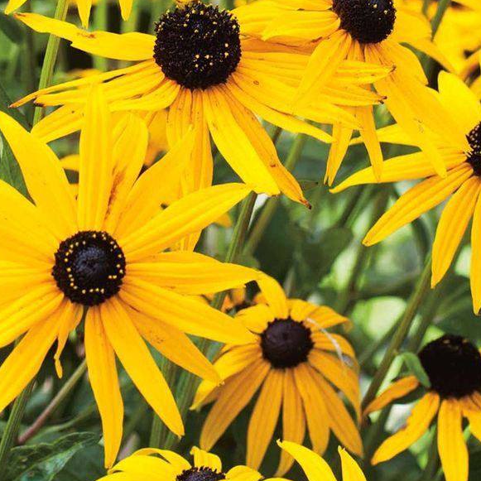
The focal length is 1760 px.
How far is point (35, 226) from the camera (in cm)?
30.0
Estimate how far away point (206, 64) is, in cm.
32.6
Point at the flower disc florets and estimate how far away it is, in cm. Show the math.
Pixel: (197, 45)
Edge pixels: (156, 40), (240, 51)
Apparent span = √((240 - 156)² + (51 - 40)²) = 85 px
Actual span ≈ 1.6 cm
Depth = focal length × actual span / apparent span = 1760 × 1.6 / 85 = 33.1 cm
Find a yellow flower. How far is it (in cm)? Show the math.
Pixel: (206, 89)
Edge pixels: (20, 17), (353, 119)
Apparent span = √((353 - 20)² + (119 - 17)²) = 348 px
Actual span ≈ 6.5 cm
Depth = focal length × actual span / apparent span = 1760 × 6.5 / 348 = 32.9 cm
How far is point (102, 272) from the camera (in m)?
0.295
